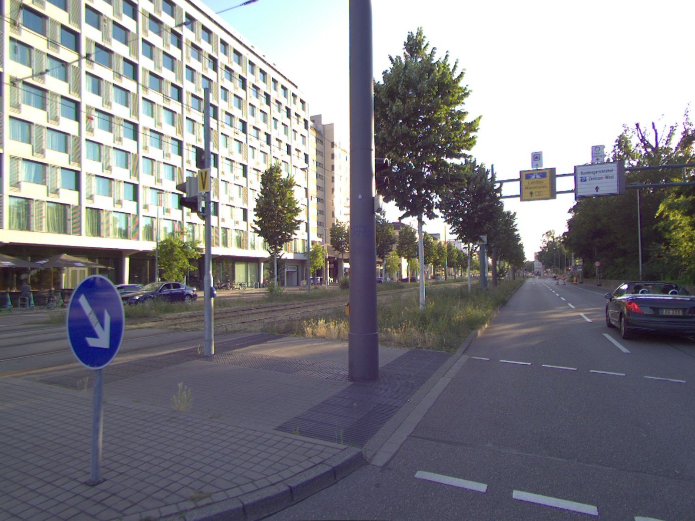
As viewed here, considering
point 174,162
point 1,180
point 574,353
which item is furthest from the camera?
point 174,162

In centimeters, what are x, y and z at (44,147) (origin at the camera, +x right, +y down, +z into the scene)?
(-2368, -850, 3334)

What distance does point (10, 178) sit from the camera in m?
31.0

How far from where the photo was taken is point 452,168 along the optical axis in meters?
11.5

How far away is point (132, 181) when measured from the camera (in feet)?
134

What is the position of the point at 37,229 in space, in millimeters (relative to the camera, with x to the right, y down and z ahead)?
(-23624, -2318, 32462)

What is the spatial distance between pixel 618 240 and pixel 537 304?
109 ft

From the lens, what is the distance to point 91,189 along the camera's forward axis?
1447 inches

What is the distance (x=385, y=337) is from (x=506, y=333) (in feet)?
11.1

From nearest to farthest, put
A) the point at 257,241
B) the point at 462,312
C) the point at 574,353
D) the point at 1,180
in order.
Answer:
the point at 574,353 < the point at 462,312 < the point at 1,180 < the point at 257,241

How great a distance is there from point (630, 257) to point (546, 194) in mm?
24244

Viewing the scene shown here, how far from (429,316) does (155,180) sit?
39557 millimetres

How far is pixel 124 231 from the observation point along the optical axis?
40123 millimetres

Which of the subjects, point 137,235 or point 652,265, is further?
point 137,235

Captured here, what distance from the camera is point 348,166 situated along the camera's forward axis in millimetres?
6024

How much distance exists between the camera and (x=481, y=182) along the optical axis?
788 inches

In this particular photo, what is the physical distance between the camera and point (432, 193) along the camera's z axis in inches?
497

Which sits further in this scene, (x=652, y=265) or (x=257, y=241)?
(x=257, y=241)

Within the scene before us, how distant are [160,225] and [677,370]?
44.4 m

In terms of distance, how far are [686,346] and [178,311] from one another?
49.2ft

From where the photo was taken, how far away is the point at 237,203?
55.3 metres

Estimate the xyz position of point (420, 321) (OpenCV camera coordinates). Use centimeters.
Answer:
(192, 155, 1122)

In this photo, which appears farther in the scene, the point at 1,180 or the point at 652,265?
the point at 652,265
